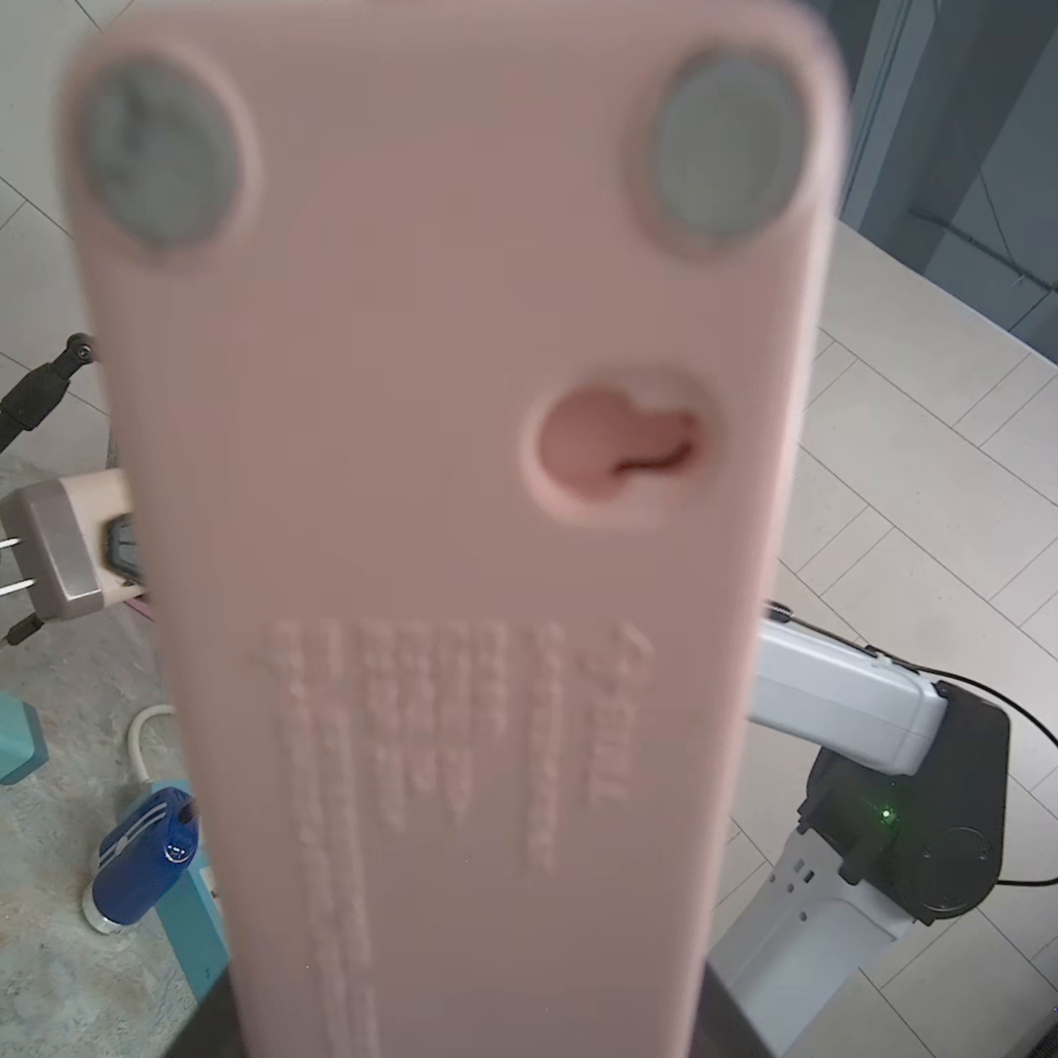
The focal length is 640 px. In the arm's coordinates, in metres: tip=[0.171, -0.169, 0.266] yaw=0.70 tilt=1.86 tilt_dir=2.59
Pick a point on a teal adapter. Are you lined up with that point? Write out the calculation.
Teal adapter: at (2, 740)
Where the gripper would land if lowered straight down: below the picture
Error right in the picture ≈ -0.137 m
Error up in the picture ≈ 0.253 m
Picture right, in the arm's axes = (cos(yaw), sin(yaw)) = (cos(0.70), sin(0.70)) = (0.765, 0.644)
Picture up, in the arm's axes = (-sin(yaw), cos(yaw)) = (-0.644, 0.765)
Move = error right × picture right + error up × picture up = -0.137 × (0.765, 0.644) + 0.253 × (-0.644, 0.765) = (-0.268, 0.105) m
Goal = tip + move = (0.171, -0.169) + (-0.268, 0.105) = (-0.097, -0.064) m
Distance to move = √((-0.268)² + 0.105²) = 0.288 m
Lined up (within 0.02 m)? 0.288 ≥ 0.02, so no
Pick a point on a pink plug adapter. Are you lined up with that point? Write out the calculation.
Pink plug adapter: at (62, 551)
Where the gripper would land if lowered straight down: below the picture
Error right in the picture ≈ -0.129 m
Error up in the picture ≈ 0.125 m
Picture right, in the arm's axes = (cos(yaw), sin(yaw)) = (cos(0.70), sin(0.70)) = (0.765, 0.644)
Picture up, in the arm's axes = (-sin(yaw), cos(yaw)) = (-0.644, 0.765)
Move = error right × picture right + error up × picture up = -0.129 × (0.765, 0.644) + 0.125 × (-0.644, 0.765) = (-0.179, 0.013) m
Goal = tip + move = (0.171, -0.169) + (-0.179, 0.013) = (-0.008, -0.156) m
Distance to move = √((-0.179)² + 0.013²) = 0.179 m
Lined up (within 0.02 m)? 0.179 ≥ 0.02, so no
